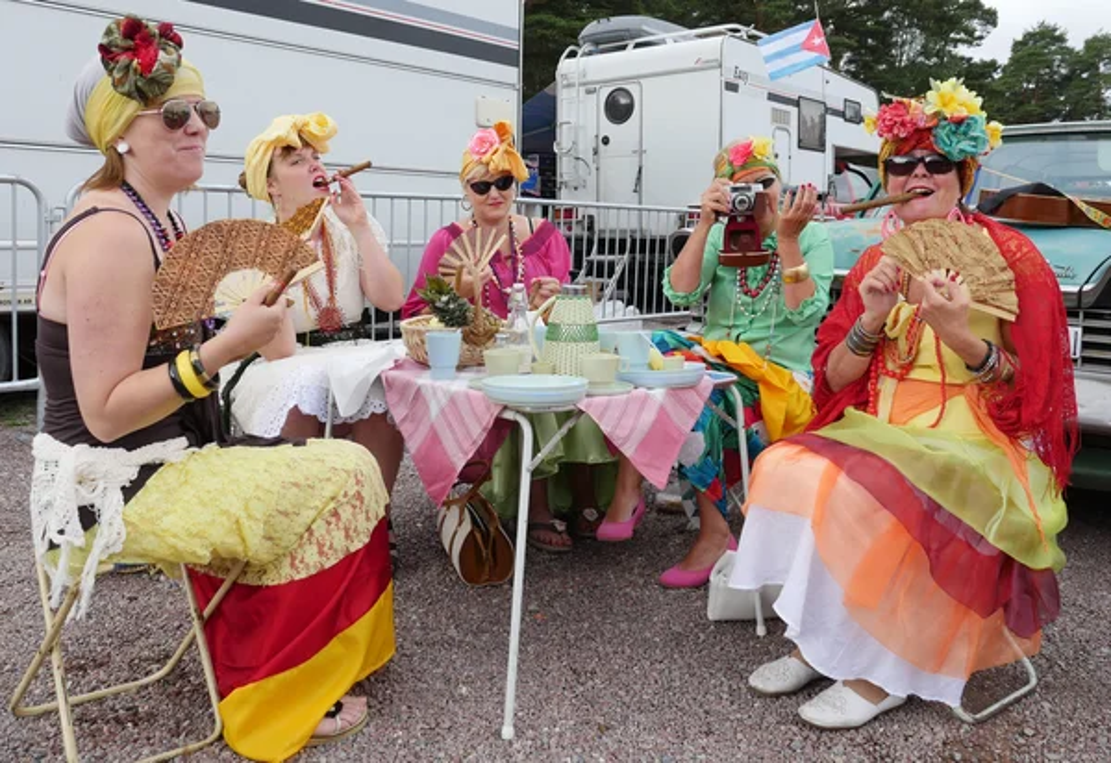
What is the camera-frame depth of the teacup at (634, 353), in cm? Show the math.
Edges: (634, 330), (634, 370)
True size across the line of sight ≈ 11.1 cm
Apparent size = 370 - 330 = 40 px
Focal length ≈ 920 px
Depth = focal length * true size / apparent size = 920 * 11.1 / 40 = 255.3 cm
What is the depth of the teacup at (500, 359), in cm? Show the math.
Edges: (483, 361), (522, 361)
True size across the line of sight ≈ 10.3 cm
Apparent size = 522 - 483 = 39 px
Depth = focal length * true size / apparent size = 920 * 10.3 / 39 = 243.0 cm
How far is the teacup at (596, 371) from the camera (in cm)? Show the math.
Edges: (579, 370), (618, 370)
True size across the line of sight ≈ 10.2 cm
Apparent size = 618 - 579 = 39 px
Depth = focal length * true size / apparent size = 920 * 10.2 / 39 = 240.6 cm
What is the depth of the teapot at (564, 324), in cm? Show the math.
Edges: (567, 284), (567, 375)
True size across the line of sight ≈ 24.9 cm
Apparent size = 375 - 284 = 91 px
Depth = focal length * true size / apparent size = 920 * 24.9 / 91 = 251.7 cm
